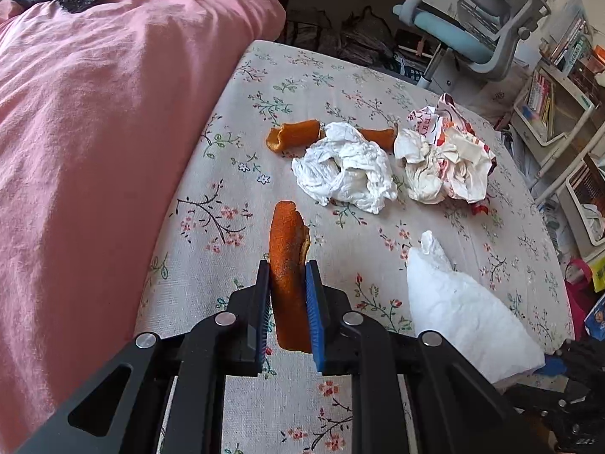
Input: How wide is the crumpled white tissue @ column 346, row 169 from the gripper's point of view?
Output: 7.6 centimeters
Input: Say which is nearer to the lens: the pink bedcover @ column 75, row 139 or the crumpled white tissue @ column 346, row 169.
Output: The pink bedcover
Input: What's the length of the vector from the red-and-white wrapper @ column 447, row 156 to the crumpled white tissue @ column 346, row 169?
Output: 10.1 centimeters
